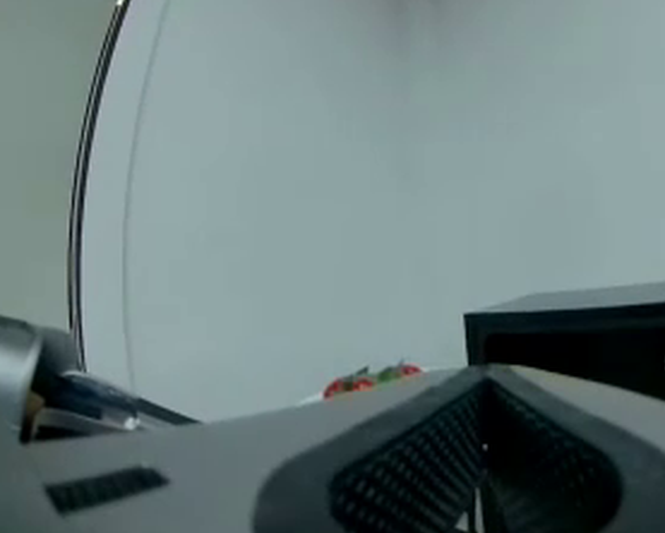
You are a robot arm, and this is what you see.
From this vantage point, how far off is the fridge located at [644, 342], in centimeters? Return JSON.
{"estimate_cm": 37.4}
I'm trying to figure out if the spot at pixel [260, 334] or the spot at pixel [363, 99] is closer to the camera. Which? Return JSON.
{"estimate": "spot at pixel [260, 334]"}
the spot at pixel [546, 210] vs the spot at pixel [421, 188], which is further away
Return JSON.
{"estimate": "spot at pixel [421, 188]"}
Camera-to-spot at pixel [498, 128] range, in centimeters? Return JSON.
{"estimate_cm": 104.3}
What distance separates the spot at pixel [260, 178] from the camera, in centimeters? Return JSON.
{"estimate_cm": 103.8}
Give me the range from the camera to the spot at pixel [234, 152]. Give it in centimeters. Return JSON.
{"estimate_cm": 99.7}
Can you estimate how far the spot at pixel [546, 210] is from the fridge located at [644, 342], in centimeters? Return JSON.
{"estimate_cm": 66.8}
